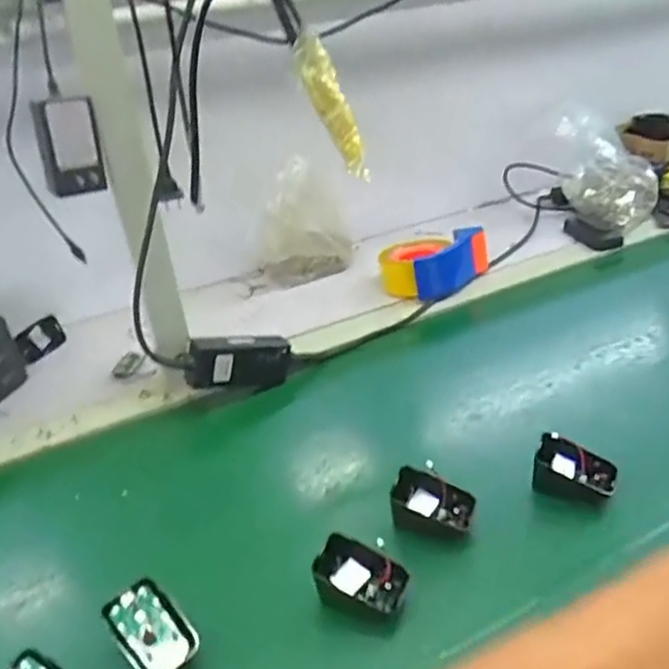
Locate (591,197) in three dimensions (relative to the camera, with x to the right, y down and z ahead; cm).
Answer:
(42.1, -22.5, 107.2)

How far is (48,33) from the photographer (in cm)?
57.2

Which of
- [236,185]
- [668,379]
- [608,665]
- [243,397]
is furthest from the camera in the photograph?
[668,379]

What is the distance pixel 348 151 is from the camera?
31.1 cm

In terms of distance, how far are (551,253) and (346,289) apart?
313 millimetres

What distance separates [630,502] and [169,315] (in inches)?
42.14

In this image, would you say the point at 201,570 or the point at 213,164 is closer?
the point at 201,570

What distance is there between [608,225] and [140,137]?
0.73m

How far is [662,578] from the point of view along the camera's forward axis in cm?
27.7

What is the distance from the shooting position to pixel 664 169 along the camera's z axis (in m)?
1.19

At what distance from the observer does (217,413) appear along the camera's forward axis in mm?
702

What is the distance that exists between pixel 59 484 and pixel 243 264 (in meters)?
0.63

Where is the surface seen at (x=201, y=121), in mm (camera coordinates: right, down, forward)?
(-202, -324, 995)

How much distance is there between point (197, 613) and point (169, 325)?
28.6cm

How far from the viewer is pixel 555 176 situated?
1185 millimetres

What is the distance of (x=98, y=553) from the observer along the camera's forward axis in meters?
0.61

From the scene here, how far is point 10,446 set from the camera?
711 mm

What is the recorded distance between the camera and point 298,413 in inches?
32.27

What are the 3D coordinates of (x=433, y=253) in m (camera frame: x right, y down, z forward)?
(0.142, -0.116, 0.940)

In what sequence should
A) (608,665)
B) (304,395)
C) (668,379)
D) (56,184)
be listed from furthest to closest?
(668,379), (304,395), (56,184), (608,665)

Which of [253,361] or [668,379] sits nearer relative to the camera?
[253,361]

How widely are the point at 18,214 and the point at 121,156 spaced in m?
0.33

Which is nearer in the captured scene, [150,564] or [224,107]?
[150,564]
